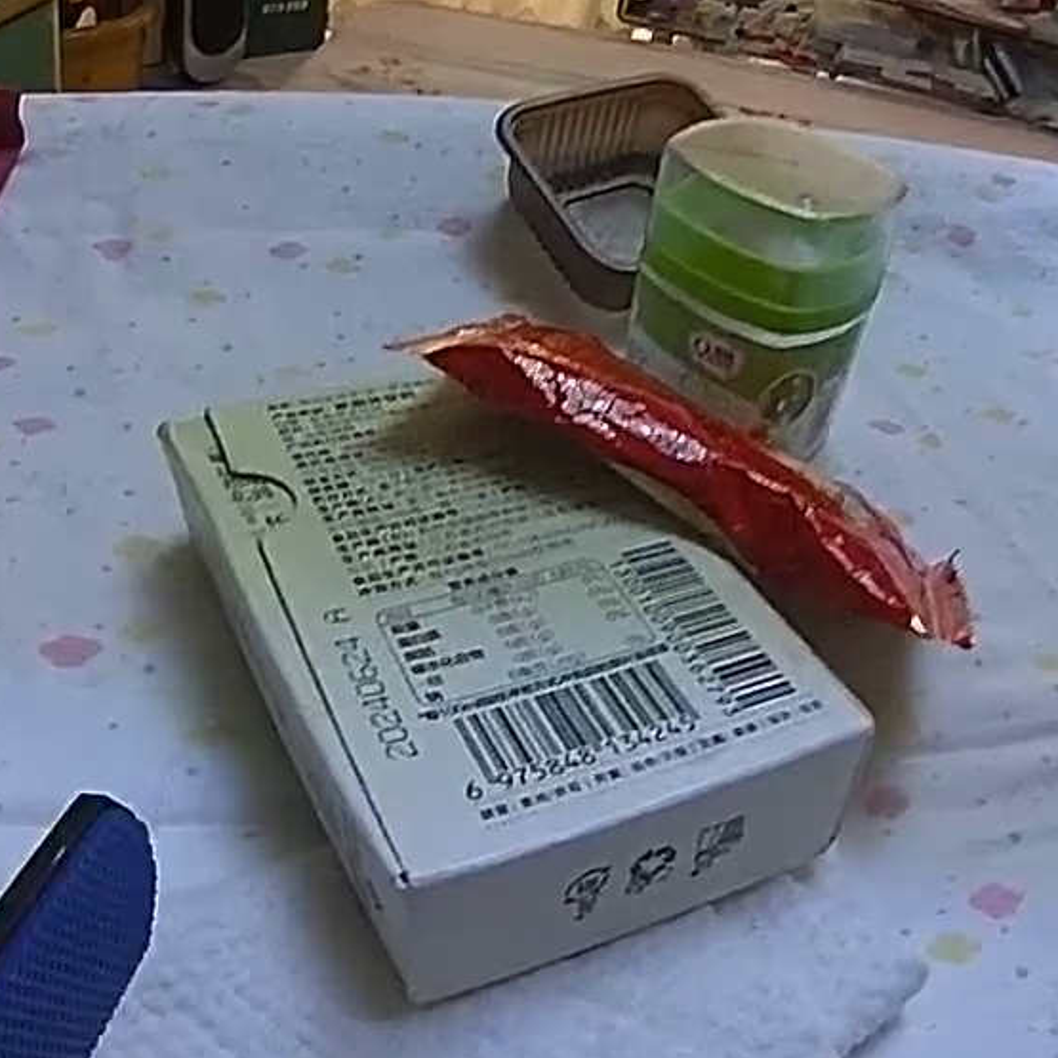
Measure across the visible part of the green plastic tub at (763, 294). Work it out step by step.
Real size: about 5.2 cm
Edge pixels: (645, 233), (870, 317)
Apparent size = sqrt((870 - 645)^2 + (317 - 233)^2) = 240 px
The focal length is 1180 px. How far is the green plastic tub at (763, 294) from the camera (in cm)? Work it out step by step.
Depth = focal length * real size / apparent size = 1180 * 5.2 / 240 = 25.6 cm
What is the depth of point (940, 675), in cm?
22.6
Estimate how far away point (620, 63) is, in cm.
217.8
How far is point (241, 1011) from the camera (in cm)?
15.0
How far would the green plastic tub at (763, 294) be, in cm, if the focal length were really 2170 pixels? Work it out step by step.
Depth = focal length * real size / apparent size = 2170 * 5.2 / 240 = 47.0 cm
